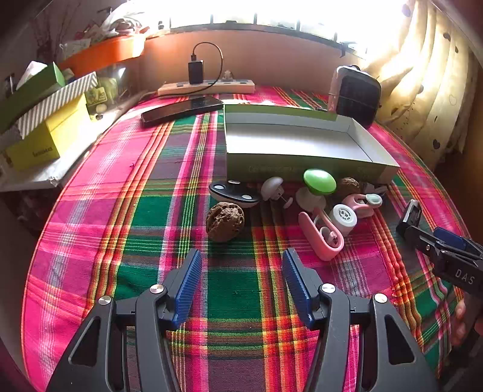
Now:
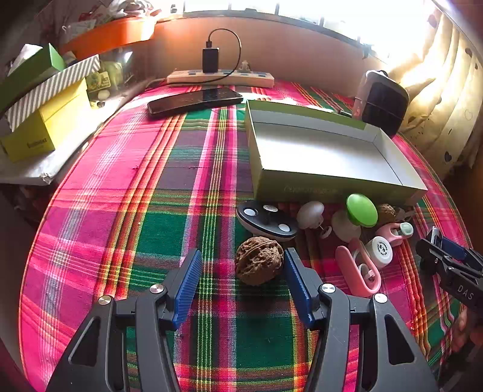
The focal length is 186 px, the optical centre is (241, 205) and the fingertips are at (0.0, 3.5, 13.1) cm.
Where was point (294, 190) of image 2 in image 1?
[258, 170]
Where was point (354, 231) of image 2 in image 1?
[317, 202]
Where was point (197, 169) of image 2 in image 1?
[182, 163]
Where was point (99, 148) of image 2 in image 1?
[100, 153]
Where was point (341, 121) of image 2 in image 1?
[314, 115]
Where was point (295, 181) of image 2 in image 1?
[258, 162]
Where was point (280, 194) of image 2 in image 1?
[246, 174]
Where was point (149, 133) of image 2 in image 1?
[143, 138]
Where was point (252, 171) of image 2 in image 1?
[225, 160]
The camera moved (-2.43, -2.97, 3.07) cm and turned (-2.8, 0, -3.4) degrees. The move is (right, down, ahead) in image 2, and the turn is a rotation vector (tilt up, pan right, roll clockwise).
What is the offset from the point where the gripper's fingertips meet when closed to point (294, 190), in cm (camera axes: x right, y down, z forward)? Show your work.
Match in image 1: (258, 170)
Lens distortion: small
Without the rotation = (258, 170) rotated by (2.8, 0, 3.4) degrees = (261, 162)
Shift in x = 261 - 294 = -33 px
Pixels from centre = 261 - 241 = 20 px
Depth = (focal length * move right - pixels from centre * move ahead) / shift = (186 * (-2.43) - 20 * 3.07) / (-33) = (-451.98 - 61.4) / (-33) = -513.38 / (-33) = 15.6 cm
Right of the camera = (x - centre x) * depth / focal length = (294 - 241) * 15.6 / 186 = 4.4 cm
Down from the camera = (y - centre y) * depth / focal length = (190 - 205) * 15.6 / 186 = -1.3 cm
From the fingertips = (right, down, depth) - fingertips = (4.4, -1.3, 15.6) - (0.0, 3.5, 13.1) = (4.4, -4.8, 2.5) cm
Would closing now pinch that exact spot? no
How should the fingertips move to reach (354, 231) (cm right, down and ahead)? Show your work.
Match in image 1: (317, 202)
Lens distortion: too large to triangulate
Estimated depth ~ 13.9 cm
Right of the camera ~ 9.8 cm
Down from the camera ~ 2.3 cm
From the fingertips = (right, down, depth) - fingertips = (9.8, 2.3, 13.9) - (0.0, 3.5, 13.1) = (9.8, -1.2, 0.8) cm
Would closing now pinch that exact spot? no
